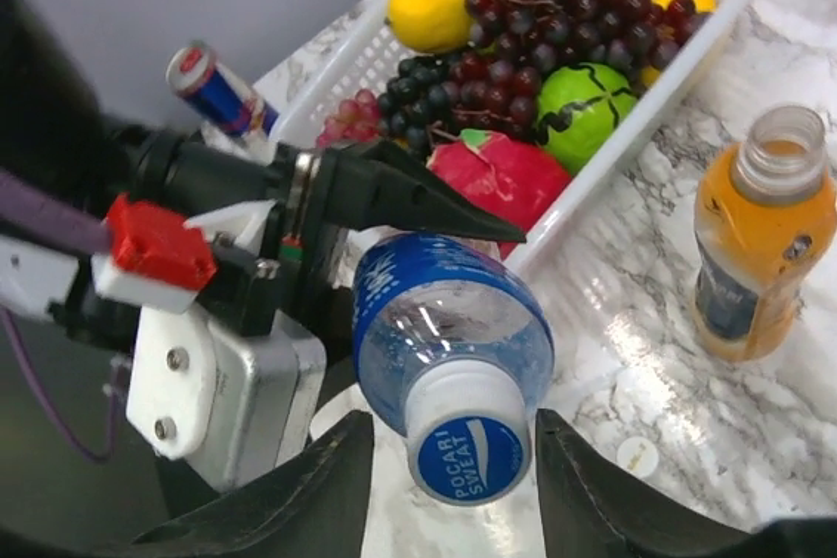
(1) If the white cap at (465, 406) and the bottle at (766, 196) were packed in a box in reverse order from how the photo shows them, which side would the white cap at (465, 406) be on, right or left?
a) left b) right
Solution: b
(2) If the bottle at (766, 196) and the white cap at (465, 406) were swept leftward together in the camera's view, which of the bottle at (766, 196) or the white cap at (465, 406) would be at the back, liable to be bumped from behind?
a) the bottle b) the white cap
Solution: a
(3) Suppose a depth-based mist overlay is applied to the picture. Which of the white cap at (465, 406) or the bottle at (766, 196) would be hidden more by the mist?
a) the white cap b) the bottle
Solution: b
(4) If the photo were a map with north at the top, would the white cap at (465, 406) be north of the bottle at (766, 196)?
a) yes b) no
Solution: b
